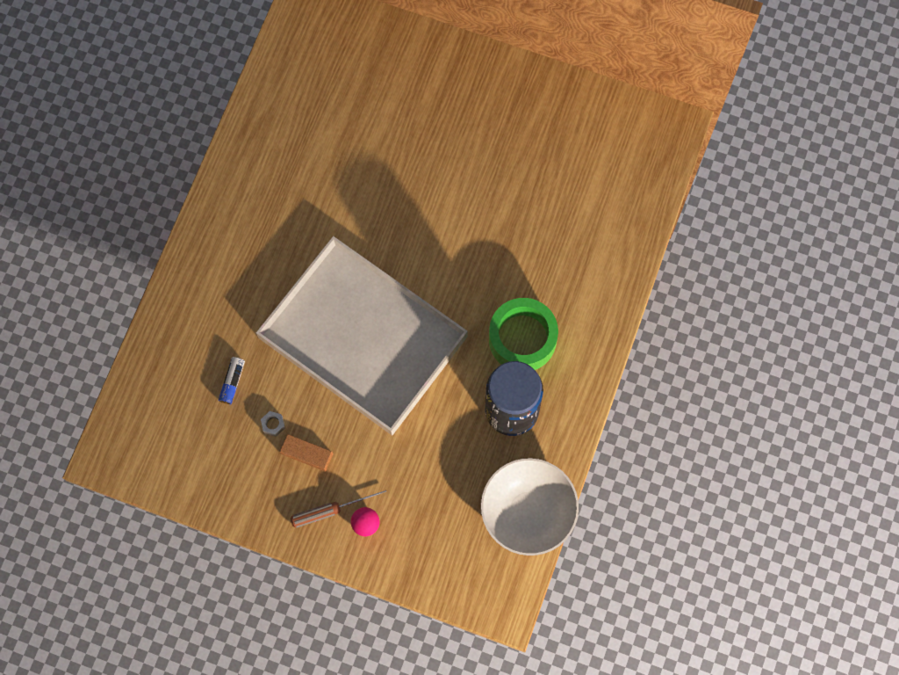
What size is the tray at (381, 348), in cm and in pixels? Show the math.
True span: about 26.3 cm
Edges: (295, 285), (430, 384)
Span in pixels = sqrt((430 - 295)^2 + (384 - 285)^2) = 167 px
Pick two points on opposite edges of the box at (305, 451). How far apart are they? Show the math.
True span: about 7.4 cm
Edges: (283, 443), (329, 461)
Span in pixels = sqrt((329 - 283)^2 + (461 - 443)^2) = 49 px
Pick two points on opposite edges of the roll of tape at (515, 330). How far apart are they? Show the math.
True span: about 10.2 cm
Edges: (490, 327), (557, 337)
Span in pixels = sqrt((557 - 490)^2 + (337 - 327)^2) = 68 px
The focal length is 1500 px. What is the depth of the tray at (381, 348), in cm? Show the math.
Distance = focal length * true span / span in pixels = 1500 * 26.3 / 167 = 236.2 cm
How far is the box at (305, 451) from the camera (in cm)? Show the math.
Distance = focal length * true span / span in pixels = 1500 * 7.4 / 49 = 226.5 cm
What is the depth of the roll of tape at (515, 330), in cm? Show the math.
Distance = focal length * true span / span in pixels = 1500 * 10.2 / 68 = 225.0 cm
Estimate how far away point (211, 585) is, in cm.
281.9
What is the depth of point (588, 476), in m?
2.87
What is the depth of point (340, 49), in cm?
244.2
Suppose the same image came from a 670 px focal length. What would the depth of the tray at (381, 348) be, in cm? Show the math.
Distance = focal length * true span / span in pixels = 670 * 26.3 / 167 = 105.5 cm
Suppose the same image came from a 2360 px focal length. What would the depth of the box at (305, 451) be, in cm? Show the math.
Distance = focal length * true span / span in pixels = 2360 * 7.4 / 49 = 356.4 cm
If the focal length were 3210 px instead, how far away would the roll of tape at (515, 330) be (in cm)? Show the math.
Distance = focal length * true span / span in pixels = 3210 * 10.2 / 68 = 481.5 cm
